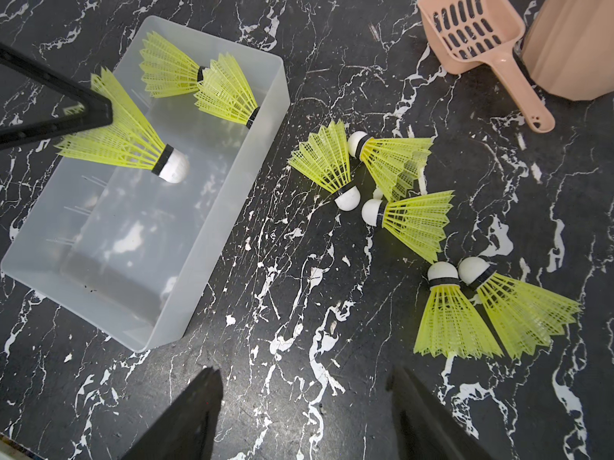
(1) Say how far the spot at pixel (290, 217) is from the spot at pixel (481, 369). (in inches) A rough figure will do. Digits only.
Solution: 9
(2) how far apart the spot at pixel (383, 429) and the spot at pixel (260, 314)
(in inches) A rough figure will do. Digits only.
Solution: 6
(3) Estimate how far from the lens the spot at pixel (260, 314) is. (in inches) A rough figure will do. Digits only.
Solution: 11
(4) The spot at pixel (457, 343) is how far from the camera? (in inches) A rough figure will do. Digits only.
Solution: 8
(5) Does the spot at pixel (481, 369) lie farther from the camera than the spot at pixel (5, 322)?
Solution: No
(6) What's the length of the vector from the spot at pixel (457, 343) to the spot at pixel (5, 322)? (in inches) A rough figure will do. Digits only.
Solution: 19
